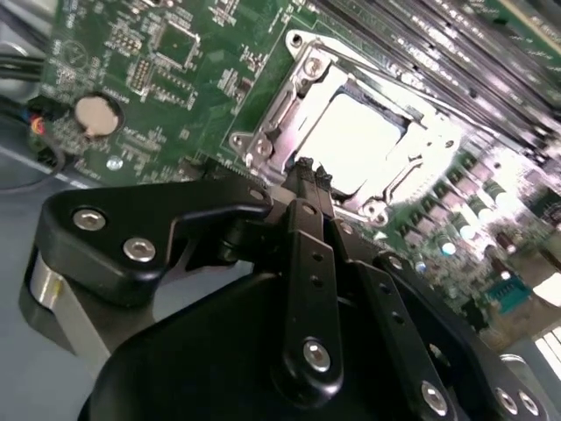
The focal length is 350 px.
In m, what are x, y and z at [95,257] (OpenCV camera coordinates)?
(-0.035, 0.009, 0.066)

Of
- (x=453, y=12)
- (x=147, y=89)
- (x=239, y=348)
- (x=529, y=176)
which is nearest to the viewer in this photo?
(x=239, y=348)

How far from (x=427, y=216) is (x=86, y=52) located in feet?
0.639

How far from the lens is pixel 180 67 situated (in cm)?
16.2

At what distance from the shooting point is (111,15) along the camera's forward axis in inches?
5.92

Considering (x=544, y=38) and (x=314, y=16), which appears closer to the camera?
(x=544, y=38)

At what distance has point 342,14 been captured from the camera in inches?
5.76

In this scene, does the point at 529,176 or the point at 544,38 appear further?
the point at 529,176

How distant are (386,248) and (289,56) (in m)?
0.127

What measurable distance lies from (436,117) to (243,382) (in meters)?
0.158

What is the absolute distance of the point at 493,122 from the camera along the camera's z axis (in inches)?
6.74

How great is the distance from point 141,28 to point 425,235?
0.188m

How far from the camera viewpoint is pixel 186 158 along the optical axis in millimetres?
187

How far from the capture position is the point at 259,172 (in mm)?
186

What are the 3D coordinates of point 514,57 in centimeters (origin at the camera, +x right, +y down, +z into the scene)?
(10.6, -6.8, 15.4)

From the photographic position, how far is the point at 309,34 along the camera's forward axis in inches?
5.97

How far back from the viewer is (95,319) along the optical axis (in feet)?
0.216

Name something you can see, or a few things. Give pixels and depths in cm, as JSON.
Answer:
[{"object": "closed cpu cover", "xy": [289, 105], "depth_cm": 16.4}]
